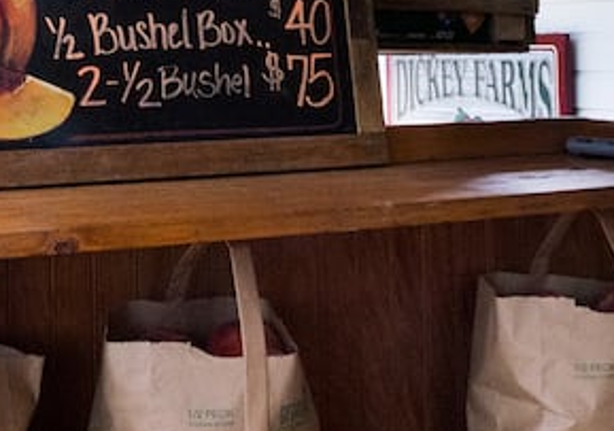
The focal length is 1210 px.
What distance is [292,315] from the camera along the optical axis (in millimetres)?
1372

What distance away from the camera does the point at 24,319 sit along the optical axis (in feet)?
4.06

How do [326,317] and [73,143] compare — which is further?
[326,317]

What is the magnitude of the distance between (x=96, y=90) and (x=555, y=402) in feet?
1.83

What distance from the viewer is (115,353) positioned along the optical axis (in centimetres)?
108

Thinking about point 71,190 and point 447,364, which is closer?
point 71,190

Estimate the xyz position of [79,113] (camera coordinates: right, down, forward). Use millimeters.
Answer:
(-218, -98, 1156)

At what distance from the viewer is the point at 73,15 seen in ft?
3.80

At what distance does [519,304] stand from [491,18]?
17.9 inches

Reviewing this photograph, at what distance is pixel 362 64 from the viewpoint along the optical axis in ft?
4.23

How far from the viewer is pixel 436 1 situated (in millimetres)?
1488

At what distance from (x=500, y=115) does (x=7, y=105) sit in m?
4.17

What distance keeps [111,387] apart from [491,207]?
14.8 inches

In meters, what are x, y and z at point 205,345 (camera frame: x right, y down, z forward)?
(-0.10, 0.13, 1.21)

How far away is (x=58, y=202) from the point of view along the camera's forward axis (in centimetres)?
104

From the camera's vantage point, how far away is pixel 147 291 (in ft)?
4.21

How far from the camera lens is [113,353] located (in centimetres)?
108

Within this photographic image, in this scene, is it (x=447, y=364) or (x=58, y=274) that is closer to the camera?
(x=58, y=274)

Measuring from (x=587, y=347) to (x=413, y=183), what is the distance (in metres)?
0.25

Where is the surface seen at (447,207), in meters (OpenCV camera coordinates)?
(0.12, -0.01, 1.07)

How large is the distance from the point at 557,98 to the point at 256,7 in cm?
368
